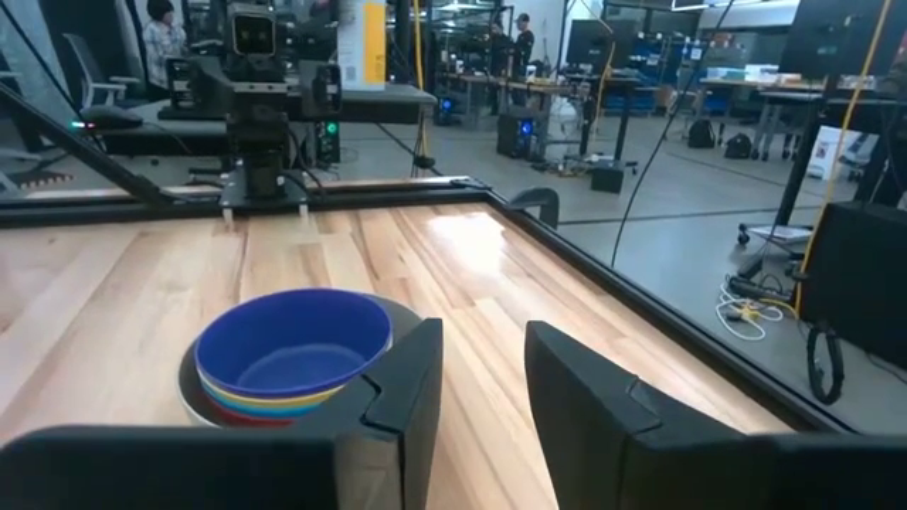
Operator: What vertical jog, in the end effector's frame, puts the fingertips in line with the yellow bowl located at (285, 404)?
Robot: down by 0.102 metres
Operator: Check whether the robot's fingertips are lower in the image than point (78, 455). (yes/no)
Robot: no
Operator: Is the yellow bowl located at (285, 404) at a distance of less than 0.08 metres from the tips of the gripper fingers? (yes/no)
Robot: no
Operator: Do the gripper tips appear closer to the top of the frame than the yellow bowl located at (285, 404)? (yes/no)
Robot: yes
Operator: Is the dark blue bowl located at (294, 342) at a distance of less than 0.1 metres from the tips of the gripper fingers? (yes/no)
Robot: no
